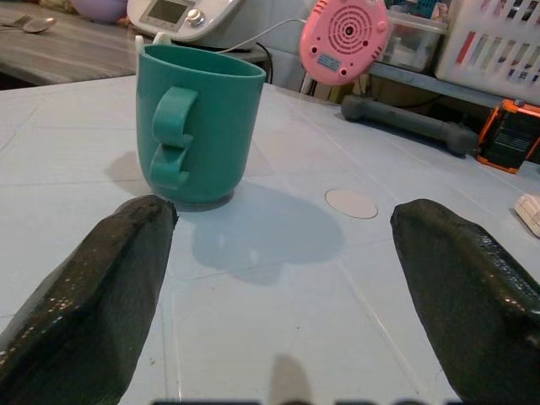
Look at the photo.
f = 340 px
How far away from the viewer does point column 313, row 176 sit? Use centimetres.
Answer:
Approximately 33 centimetres.
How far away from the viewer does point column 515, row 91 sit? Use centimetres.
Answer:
Approximately 53 centimetres.
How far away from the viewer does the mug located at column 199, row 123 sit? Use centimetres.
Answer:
Approximately 20 centimetres.
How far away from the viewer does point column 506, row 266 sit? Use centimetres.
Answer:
Approximately 6 centimetres.
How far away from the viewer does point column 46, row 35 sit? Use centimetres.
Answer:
Approximately 63 centimetres.
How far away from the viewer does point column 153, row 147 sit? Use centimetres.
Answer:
Approximately 21 centimetres.
